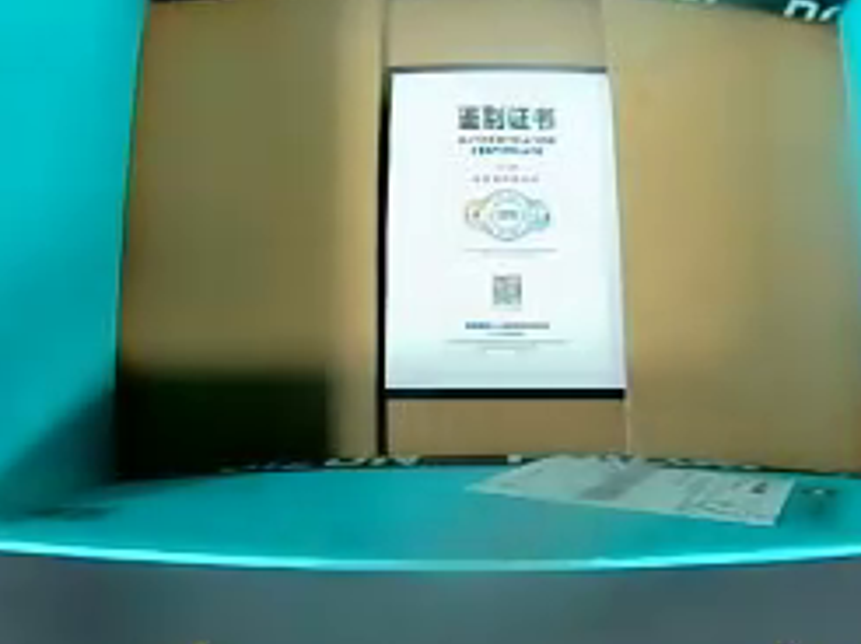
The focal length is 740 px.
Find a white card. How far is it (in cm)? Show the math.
Position in the image: (505, 302)
Edge pixels: (386, 230), (617, 230)
Size in pixels = 617 − 386 = 231 px
True size ≈ 11.1 cm
Distance from the camera = focal length × true size / size in pixels = 740 × 11.1 / 231 = 35.6 cm
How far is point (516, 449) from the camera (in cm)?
34.7
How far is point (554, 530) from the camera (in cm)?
21.4
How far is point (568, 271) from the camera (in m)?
0.346
